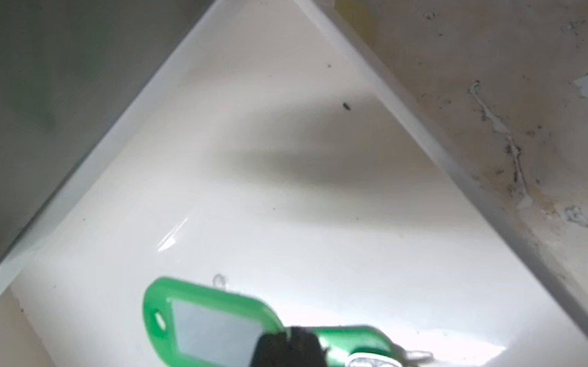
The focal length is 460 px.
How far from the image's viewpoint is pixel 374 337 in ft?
0.543

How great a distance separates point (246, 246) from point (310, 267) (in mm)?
23

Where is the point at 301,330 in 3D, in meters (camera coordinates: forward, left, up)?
(0.098, -0.001, -0.026)

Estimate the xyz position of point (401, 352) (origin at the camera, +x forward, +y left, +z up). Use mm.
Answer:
(164, -35, -50)

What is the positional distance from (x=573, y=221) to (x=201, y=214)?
6.19 inches

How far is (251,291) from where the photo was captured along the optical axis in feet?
0.563

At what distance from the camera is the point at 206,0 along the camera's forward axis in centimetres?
8.3

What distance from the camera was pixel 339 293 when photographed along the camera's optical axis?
165 mm

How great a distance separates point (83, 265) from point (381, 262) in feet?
0.380

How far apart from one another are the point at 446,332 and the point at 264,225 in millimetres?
66

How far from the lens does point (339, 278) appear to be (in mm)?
164

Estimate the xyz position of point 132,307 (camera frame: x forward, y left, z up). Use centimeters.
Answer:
(18.6, 6.2, -4.3)

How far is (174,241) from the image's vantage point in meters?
0.175

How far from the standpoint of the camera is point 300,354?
0.299 ft

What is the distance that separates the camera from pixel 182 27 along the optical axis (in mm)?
86

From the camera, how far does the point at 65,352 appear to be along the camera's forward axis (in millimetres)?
199
